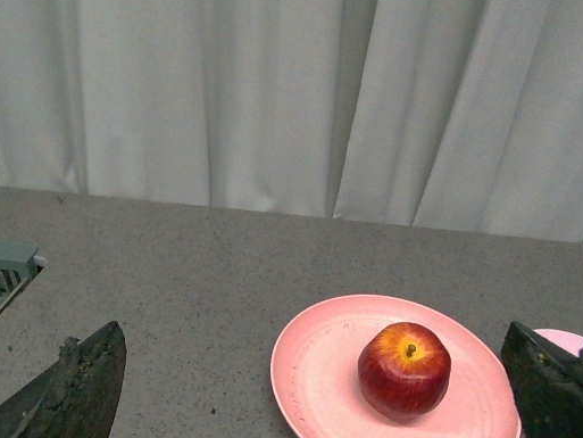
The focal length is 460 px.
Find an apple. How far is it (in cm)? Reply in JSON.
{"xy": [402, 365], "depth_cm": 37.8}
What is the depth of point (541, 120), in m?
0.620
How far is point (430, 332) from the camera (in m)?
0.404
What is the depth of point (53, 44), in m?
0.652
